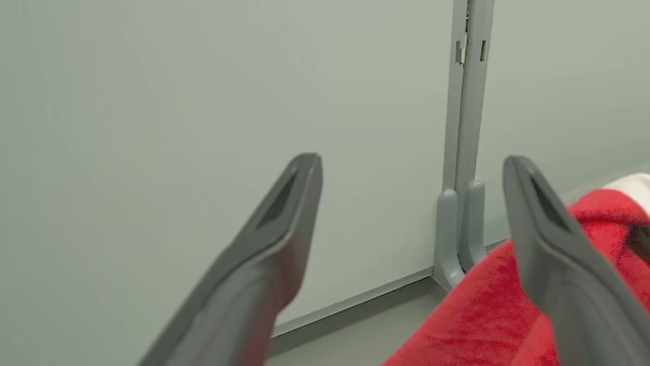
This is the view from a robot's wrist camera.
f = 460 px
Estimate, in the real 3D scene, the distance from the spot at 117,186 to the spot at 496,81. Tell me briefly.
The estimated distance from the spot at 496,81 to the spot at 117,186 is 60.1 cm.
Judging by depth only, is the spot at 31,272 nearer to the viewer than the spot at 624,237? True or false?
false
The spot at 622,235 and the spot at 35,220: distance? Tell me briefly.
A string stretched from the spot at 622,235 to the spot at 35,220 would measure 62.5 cm.
